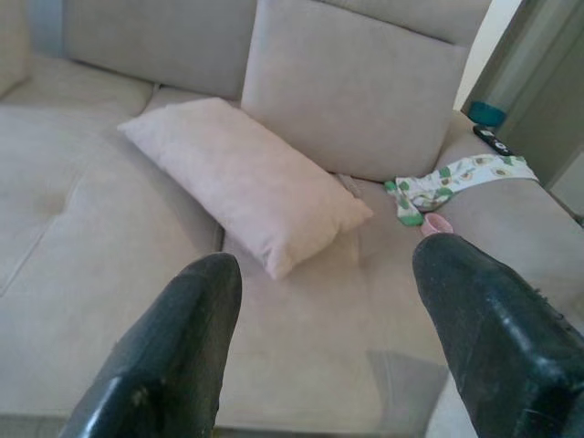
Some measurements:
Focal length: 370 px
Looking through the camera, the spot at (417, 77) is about 0.977 m away.
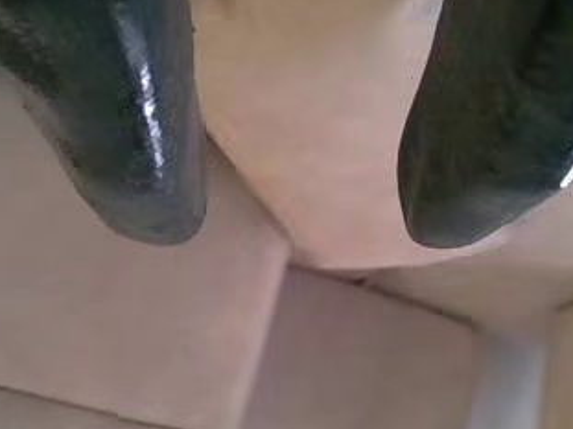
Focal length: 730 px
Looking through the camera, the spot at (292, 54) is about 0.671 m away.
